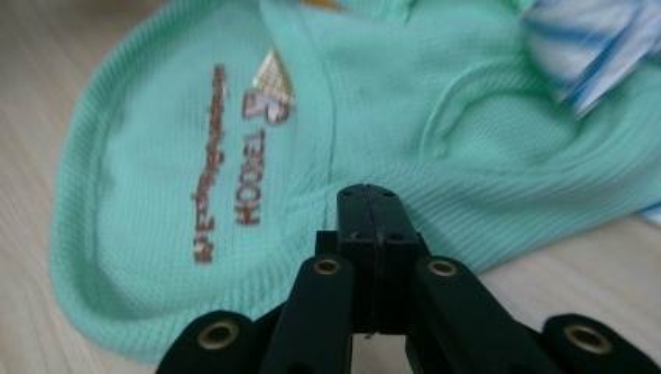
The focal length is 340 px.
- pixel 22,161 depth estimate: 162 mm
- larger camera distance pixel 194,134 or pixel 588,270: Pixel 194,134
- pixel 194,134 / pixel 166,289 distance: 64 mm
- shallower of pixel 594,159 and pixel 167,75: Pixel 594,159
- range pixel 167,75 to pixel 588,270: 188 mm
